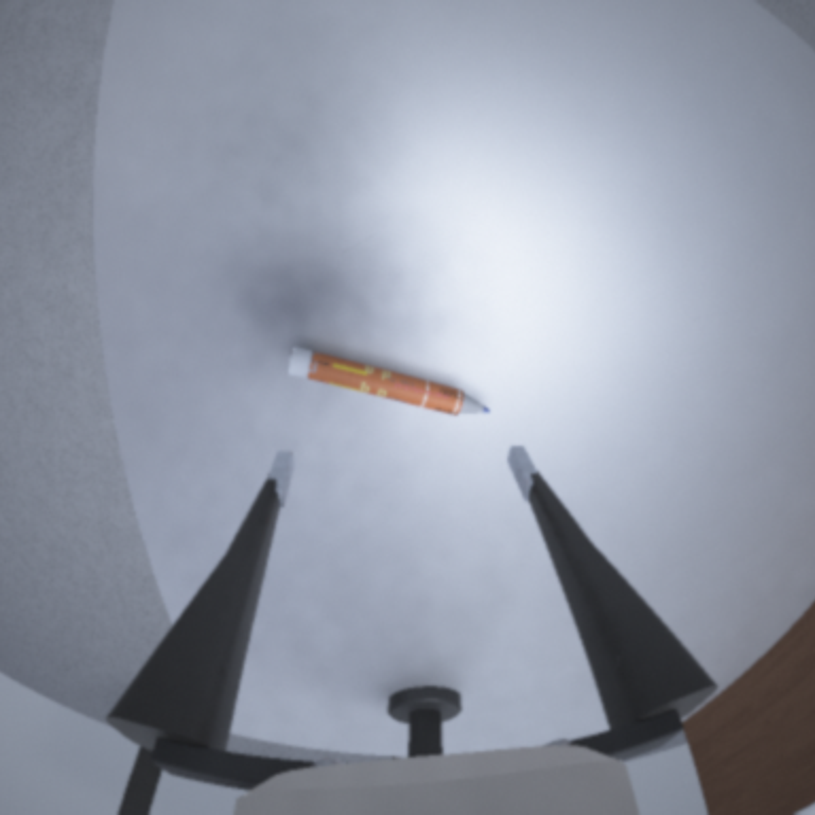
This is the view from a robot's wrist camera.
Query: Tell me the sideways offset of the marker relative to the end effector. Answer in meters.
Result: 0.005 m to the left.
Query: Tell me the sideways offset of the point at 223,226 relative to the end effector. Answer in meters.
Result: 0.089 m to the left.
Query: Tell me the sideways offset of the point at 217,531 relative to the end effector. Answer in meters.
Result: 0.128 m to the left.
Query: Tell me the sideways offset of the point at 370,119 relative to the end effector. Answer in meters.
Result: 0.013 m to the left.
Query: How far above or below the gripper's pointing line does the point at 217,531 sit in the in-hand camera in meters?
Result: 0.137 m down.
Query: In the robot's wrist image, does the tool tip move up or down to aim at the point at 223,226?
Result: Up.
